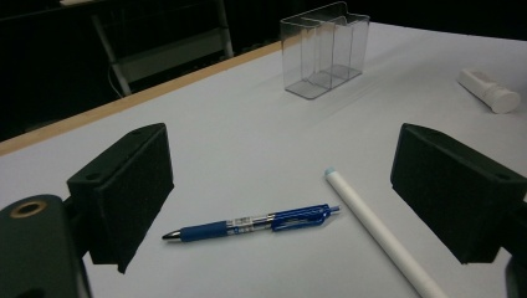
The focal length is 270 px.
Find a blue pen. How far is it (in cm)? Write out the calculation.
Pixel: (308, 216)
Opposite edges: (169, 239), (334, 212)
Apparent size = √((334 - 169)² + (239 - 212)²) = 167 px
Real size ≈ 14.0 cm
Depth = focal length · real size / apparent size = 270 · 14.0 / 167 = 22.6 cm
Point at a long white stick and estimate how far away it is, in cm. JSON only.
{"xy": [361, 211], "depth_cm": 21.8}
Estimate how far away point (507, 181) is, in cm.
6.1
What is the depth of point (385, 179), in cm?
25.5
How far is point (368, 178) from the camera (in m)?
0.259
